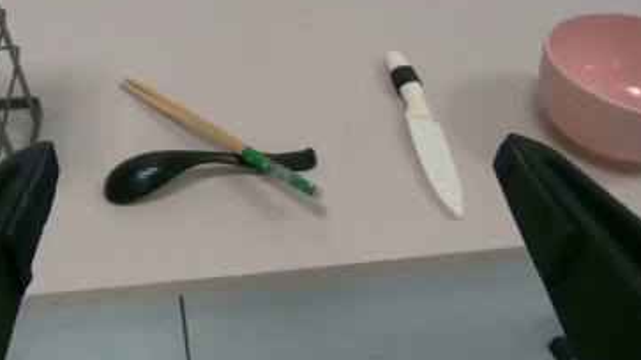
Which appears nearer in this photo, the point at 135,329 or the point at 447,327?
the point at 135,329

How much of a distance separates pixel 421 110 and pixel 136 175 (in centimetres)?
24.6

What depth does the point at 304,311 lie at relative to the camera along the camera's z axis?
453 mm

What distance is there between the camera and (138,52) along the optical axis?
1.852 ft

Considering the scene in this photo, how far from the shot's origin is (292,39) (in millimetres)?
604

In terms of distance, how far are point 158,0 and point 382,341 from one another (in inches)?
17.25

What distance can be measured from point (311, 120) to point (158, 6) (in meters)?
0.259

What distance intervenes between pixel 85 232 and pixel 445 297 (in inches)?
11.22

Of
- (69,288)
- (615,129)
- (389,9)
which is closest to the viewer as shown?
(69,288)

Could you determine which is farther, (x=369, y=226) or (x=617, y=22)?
(x=617, y=22)

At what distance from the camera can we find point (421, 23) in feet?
2.128

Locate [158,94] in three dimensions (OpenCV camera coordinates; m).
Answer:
(-0.144, -0.076, 0.501)

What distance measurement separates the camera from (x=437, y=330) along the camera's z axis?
20.56 inches

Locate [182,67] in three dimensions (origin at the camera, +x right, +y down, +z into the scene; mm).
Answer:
(-133, -108, 550)

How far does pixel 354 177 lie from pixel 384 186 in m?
0.024

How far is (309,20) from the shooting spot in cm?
63.5

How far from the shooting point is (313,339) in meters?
0.489

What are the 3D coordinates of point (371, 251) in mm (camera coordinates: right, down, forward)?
(34, 49, 408)

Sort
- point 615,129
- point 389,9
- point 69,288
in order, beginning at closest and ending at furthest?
point 69,288 < point 615,129 < point 389,9

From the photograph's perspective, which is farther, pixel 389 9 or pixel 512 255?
pixel 389 9

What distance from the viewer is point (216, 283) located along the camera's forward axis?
1.251 ft

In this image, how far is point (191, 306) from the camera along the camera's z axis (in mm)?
413

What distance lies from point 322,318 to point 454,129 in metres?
0.196
